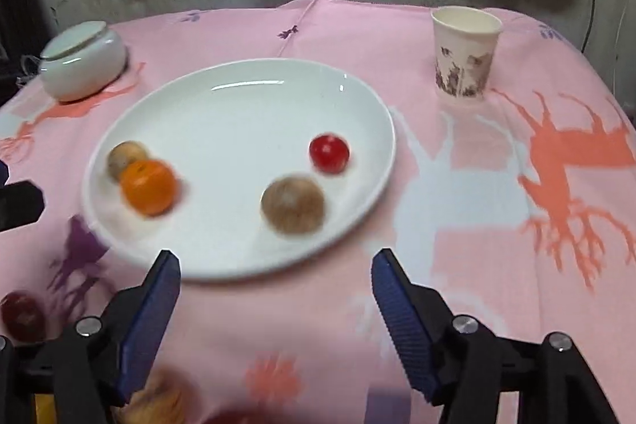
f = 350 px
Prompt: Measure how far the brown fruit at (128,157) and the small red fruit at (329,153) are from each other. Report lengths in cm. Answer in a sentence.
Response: The real-world distance between the brown fruit at (128,157) and the small red fruit at (329,153) is approximately 16.1 centimeters.

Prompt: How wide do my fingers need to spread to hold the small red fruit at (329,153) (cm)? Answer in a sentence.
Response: The width across the small red fruit at (329,153) works out to 3.1 centimeters.

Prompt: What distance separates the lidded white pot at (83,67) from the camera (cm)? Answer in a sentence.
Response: The lidded white pot at (83,67) is at a depth of 41.3 centimeters.

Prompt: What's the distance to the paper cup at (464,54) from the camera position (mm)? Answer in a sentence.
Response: The camera sees the paper cup at (464,54) at a depth of 272 millimeters.

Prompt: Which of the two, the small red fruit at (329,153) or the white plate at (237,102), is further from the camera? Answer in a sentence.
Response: Of the small red fruit at (329,153) and the white plate at (237,102), the one with the larger depth is the white plate.

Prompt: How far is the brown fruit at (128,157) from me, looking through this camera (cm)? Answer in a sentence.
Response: The camera sees the brown fruit at (128,157) at a depth of 27.2 centimeters.

